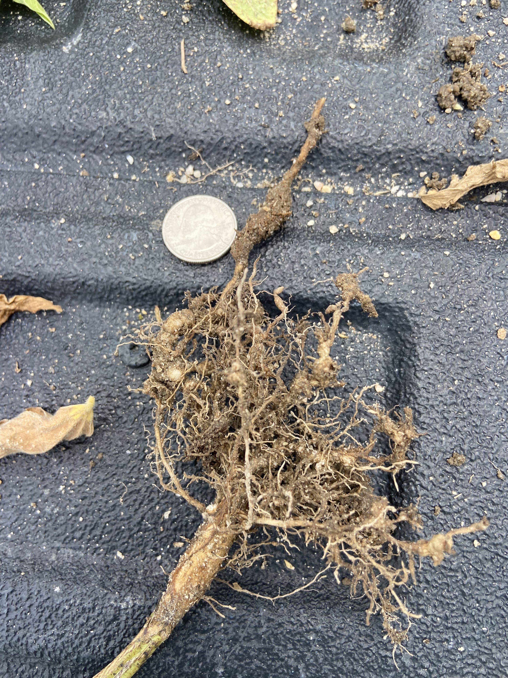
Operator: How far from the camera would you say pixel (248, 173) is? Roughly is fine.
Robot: 19 centimetres.
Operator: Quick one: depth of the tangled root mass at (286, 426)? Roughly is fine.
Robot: The tangled root mass at (286, 426) sits about 16 centimetres away.
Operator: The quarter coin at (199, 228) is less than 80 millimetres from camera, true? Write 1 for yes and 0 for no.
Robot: 0
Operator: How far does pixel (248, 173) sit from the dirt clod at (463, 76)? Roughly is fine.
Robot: They're about 8 centimetres apart.
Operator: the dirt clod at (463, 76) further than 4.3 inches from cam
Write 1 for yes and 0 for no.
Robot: 1
